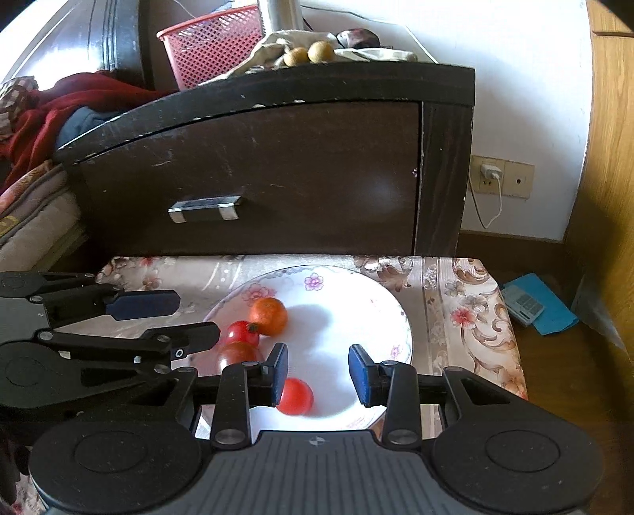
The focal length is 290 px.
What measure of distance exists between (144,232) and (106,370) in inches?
12.93

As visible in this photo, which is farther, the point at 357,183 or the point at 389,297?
the point at 357,183

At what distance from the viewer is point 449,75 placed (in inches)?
7.02

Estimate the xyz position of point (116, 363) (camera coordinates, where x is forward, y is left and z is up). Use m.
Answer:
(0.098, 0.085, -0.035)

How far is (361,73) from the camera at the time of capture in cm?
19.5

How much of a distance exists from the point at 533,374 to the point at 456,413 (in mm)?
589

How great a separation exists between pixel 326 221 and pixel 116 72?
2.082ft

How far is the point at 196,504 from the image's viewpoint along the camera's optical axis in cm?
3.5

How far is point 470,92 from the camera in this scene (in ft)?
0.599

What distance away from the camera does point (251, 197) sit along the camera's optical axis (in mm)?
297

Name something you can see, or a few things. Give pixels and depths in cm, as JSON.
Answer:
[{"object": "small red tomato", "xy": [243, 334], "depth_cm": 23.0}, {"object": "charger", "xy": [490, 172], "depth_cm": 55.3}, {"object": "floral tablecloth", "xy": [468, 317], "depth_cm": 25.1}, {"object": "dark wooden cabinet", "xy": [277, 166], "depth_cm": 27.0}, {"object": "metal handle", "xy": [205, 209], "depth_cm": 29.6}, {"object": "white floral-rimmed plate", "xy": [380, 301], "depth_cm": 24.7}]

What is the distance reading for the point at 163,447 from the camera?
0.155ft

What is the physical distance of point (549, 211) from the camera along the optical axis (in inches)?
22.71

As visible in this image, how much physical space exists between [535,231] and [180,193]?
0.806 meters

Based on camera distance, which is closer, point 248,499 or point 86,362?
point 248,499

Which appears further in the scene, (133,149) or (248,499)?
(133,149)

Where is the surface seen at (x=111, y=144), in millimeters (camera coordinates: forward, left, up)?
(273, 262, 170)

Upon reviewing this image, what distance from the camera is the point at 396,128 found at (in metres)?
0.224
